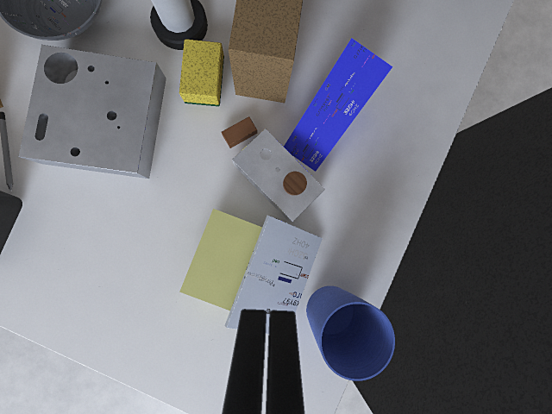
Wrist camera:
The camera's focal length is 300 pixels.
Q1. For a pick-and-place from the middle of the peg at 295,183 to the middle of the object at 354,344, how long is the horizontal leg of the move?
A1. about 21.0 cm

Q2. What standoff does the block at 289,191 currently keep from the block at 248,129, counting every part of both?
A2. about 1.3 cm

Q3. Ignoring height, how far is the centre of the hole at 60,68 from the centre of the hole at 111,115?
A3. about 10.3 cm

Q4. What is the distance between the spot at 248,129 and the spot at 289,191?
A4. about 12.6 cm

